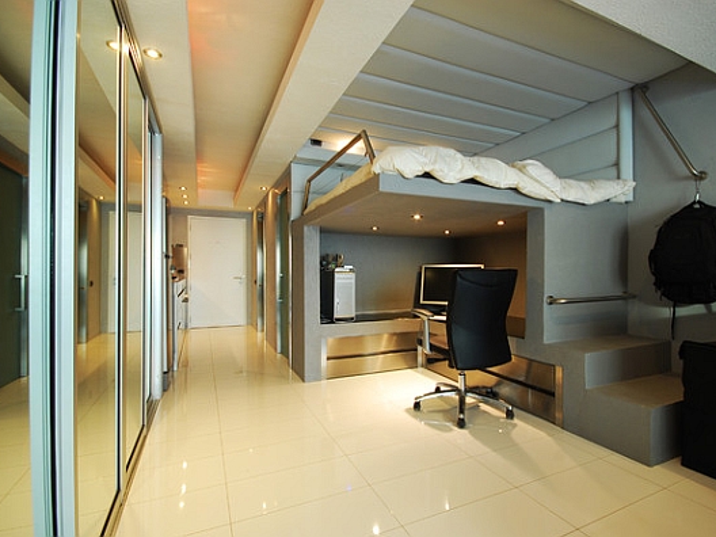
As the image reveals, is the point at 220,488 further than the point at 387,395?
No

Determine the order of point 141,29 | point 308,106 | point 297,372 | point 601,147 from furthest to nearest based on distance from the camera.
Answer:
point 297,372
point 601,147
point 308,106
point 141,29

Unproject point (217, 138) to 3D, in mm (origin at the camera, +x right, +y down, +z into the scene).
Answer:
(-1560, -1450, 3905)

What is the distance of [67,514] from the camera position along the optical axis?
1.16m

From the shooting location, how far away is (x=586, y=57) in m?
2.53

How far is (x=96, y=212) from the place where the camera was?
65.7 inches

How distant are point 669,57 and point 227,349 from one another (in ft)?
19.5

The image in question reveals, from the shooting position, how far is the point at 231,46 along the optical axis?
2329 mm

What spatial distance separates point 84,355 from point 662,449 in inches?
122

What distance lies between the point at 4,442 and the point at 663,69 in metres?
4.55

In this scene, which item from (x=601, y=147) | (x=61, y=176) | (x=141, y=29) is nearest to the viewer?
(x=61, y=176)

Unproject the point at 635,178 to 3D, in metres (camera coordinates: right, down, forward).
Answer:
(2.47, -0.80, 2.93)

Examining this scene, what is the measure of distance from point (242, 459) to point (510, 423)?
1972 mm

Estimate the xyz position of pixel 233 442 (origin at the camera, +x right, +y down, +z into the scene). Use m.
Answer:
(-0.86, 1.21, 2.42)

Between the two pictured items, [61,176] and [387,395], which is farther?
[387,395]

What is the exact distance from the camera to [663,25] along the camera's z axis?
1.74m

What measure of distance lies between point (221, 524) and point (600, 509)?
1814 mm

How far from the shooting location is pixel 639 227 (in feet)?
9.55

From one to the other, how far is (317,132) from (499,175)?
7.24 ft

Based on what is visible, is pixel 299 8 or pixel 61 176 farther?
pixel 299 8

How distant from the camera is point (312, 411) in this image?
9.65 ft

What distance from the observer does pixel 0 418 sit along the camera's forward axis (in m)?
1.21

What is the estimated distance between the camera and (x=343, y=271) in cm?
382
